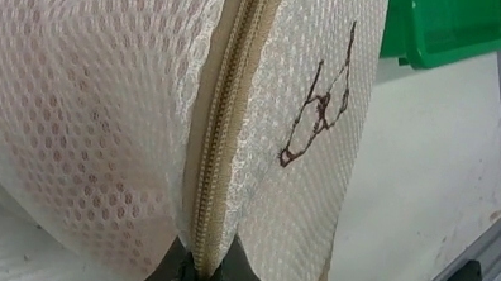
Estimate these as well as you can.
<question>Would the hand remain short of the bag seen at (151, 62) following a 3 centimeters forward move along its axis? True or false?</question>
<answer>False</answer>
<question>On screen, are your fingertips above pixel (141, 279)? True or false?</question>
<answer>True.</answer>
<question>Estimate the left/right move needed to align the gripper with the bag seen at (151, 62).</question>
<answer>Best guess: 1.3 centimeters left.</answer>
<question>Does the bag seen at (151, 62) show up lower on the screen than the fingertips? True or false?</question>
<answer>False.</answer>
